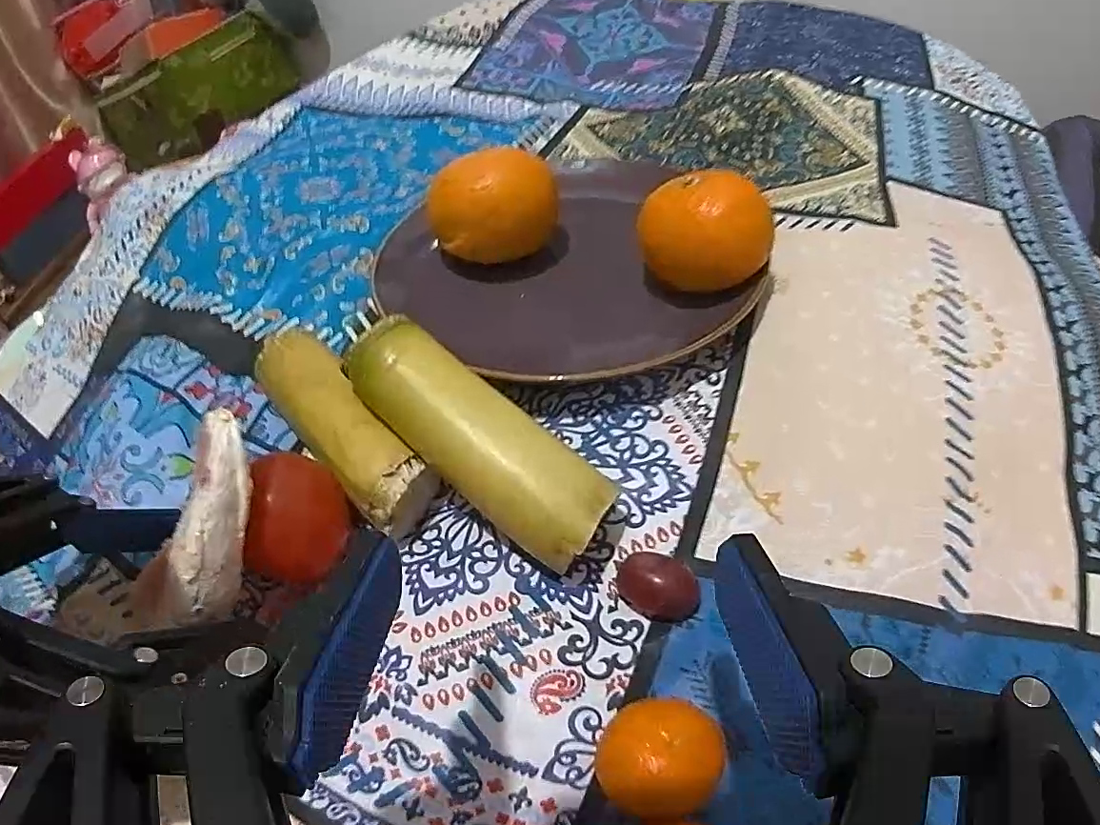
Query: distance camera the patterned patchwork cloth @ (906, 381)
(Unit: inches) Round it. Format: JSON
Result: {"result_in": 9}
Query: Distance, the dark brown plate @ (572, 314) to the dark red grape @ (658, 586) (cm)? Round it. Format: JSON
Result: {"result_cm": 14}
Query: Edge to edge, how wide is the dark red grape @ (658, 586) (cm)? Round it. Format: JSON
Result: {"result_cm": 3}
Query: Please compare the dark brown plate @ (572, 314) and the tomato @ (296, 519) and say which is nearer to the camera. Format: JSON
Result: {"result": "tomato"}
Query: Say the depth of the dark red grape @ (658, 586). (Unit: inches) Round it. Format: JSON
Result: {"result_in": 7}
